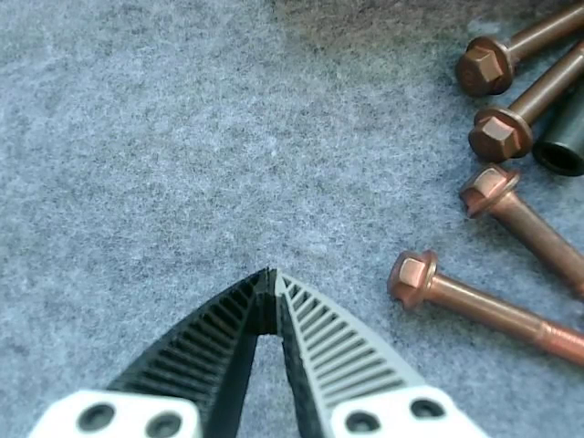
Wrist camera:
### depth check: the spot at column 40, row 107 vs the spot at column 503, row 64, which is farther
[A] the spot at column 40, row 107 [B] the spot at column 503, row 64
[A]

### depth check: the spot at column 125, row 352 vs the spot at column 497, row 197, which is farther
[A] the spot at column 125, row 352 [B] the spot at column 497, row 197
[A]

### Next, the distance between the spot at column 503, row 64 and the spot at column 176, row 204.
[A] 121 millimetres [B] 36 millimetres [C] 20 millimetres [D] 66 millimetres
[A]

